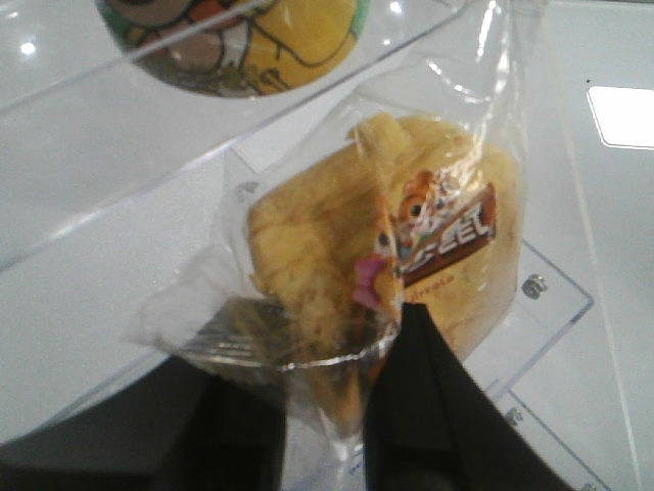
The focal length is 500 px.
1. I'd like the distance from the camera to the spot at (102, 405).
7.7cm
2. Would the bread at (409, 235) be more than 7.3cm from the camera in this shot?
yes
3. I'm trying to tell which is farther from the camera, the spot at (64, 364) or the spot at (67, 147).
the spot at (67, 147)
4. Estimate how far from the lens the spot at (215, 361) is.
8.8cm
